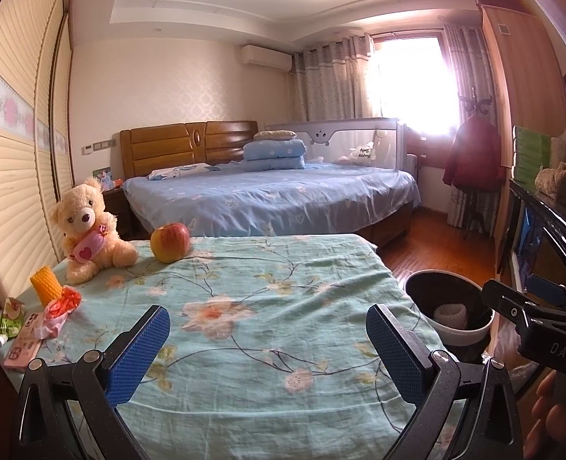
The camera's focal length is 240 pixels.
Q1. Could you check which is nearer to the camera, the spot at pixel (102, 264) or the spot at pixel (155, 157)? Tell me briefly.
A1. The spot at pixel (102, 264), by the look of it.

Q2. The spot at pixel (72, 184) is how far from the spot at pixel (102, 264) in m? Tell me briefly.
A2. Approximately 2.18 metres.

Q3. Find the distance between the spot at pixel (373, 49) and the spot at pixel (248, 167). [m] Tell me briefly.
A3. 2.27 metres or so.

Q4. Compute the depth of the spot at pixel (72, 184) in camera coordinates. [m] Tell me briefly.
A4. 1.68 metres.

